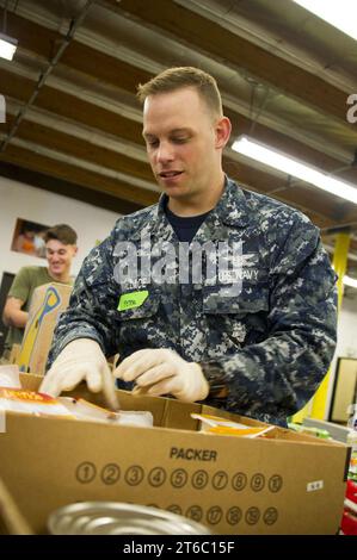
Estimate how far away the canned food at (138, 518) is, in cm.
53.4
